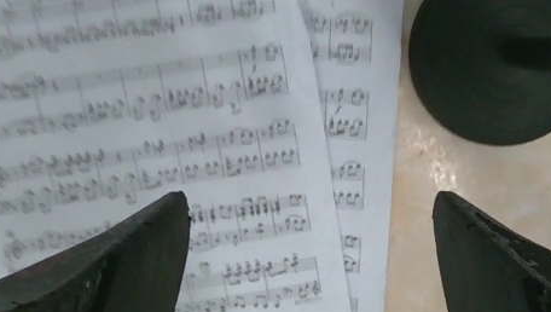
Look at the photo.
Give me the direct distance from the spot at (440,225) to the spot at (320,113). Report lengths in cm. 16.5 centimetres
Find any pages. Give the pixel, then the depth in cm. (114,78), 29.8 centimetres
i need the depth for the spot at (242,9)
Report lengths in cm. 28.7 centimetres
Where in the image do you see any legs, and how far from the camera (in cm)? I don't see any legs in this image.
